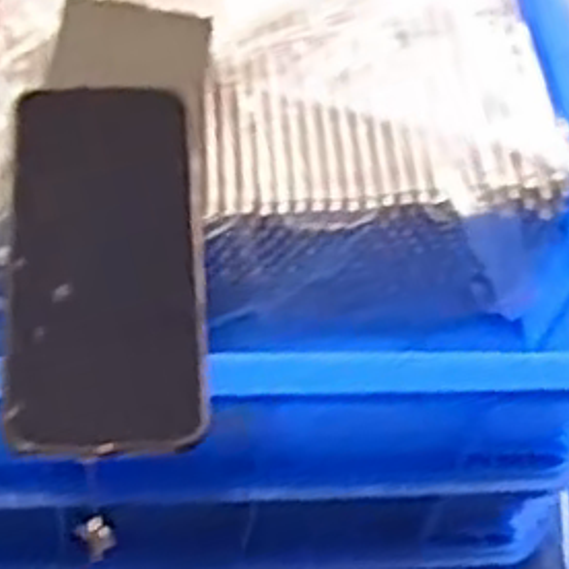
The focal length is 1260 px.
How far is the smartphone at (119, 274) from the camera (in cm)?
50.6
